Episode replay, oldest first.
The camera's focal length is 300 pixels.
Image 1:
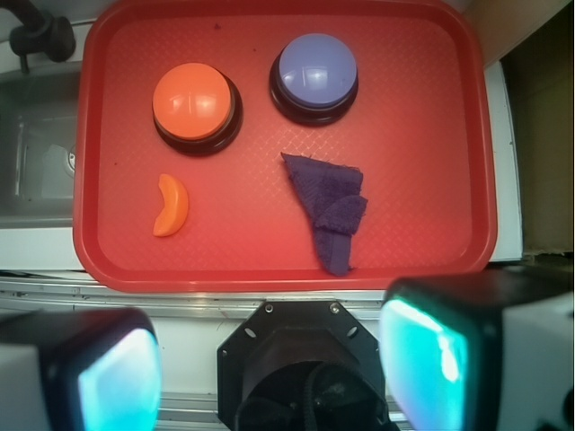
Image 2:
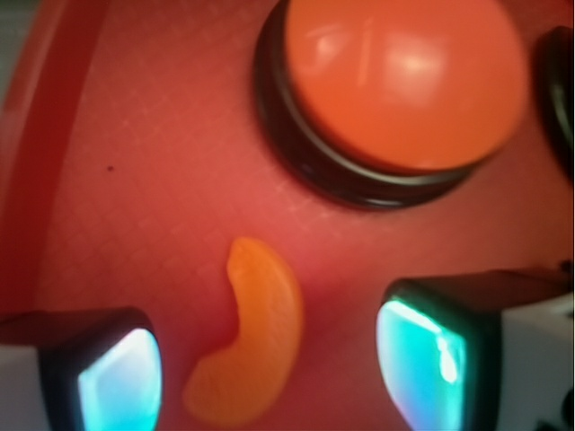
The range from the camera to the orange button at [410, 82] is 7 cm.
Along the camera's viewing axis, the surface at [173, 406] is 10 cm out.
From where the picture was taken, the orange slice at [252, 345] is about 9 cm away.
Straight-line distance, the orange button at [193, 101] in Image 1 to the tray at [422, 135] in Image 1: 23 cm.
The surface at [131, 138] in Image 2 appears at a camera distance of 10 cm.
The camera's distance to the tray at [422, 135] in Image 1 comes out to 29 cm.
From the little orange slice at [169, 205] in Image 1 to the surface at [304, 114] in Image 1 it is 15 cm.
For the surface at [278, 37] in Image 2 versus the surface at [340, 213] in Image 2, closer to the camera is the surface at [278, 37] in Image 2.
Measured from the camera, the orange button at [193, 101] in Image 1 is 26 cm away.
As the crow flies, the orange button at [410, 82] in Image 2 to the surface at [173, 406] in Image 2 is 12 cm.
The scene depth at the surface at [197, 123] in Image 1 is 26 cm.
